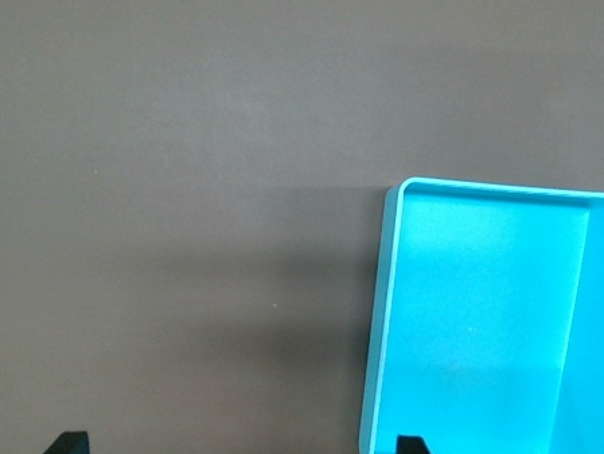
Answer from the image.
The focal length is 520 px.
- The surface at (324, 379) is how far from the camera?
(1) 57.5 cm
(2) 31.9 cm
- 1
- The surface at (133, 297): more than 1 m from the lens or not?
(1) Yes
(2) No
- 2
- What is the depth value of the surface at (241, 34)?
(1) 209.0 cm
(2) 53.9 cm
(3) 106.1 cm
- 2
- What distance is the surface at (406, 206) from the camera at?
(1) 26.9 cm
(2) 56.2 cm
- 2
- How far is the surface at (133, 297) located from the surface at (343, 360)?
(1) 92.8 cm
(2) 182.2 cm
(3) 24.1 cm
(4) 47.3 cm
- 3
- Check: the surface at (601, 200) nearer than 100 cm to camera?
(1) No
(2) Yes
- 2
